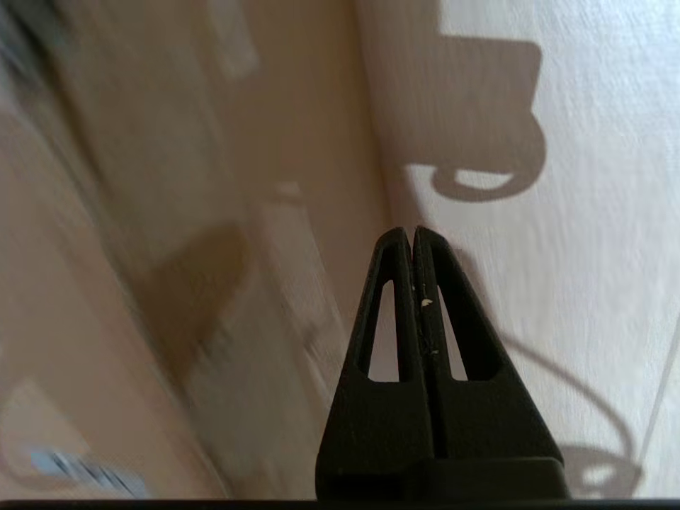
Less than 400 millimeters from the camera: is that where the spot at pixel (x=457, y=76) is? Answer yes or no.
Yes.

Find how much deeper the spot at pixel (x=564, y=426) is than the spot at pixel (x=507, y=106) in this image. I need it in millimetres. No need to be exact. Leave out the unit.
102

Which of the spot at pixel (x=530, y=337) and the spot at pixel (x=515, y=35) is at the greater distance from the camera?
spot at pixel (x=530, y=337)

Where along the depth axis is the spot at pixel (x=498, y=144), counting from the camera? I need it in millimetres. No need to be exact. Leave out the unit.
183

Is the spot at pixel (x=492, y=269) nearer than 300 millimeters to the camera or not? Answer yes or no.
Yes.

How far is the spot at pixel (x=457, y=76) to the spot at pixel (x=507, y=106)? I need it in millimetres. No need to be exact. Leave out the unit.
23

